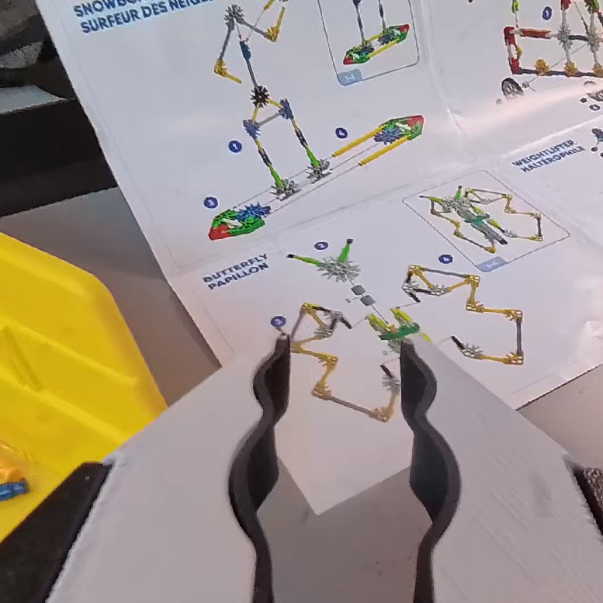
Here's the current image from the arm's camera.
How much is the distance from pixel [2, 431] to pixel [486, 341]?
A: 12.4 centimeters
B: 44.0 centimeters
C: 28.9 centimeters
D: 19.0 centimeters
Answer: D
What's the distance to pixel [2, 431] from the camera position?
A: 45.2 centimeters
B: 11.7 centimeters
C: 23.0 centimeters
Answer: C
Need depth of pixel [19, 509] from the camera.
A: 36.1 centimeters
B: 21.4 centimeters
Answer: B
I'm wondering how far pixel [510, 500] is from pixel [19, 509].
A: 33.8 centimeters
B: 18.7 centimeters
C: 10.3 centimeters
D: 61.1 centimeters
Answer: B
Tell me the distance between the camera and pixel [486, 341].
A: 5.9 centimeters
B: 25.8 centimeters
C: 12.3 centimeters
Answer: B
What is the depth value of pixel [54, 90]?
A: 465.9 centimeters
B: 215.4 centimeters
C: 99.6 centimeters
D: 46.0 centimeters
Answer: D
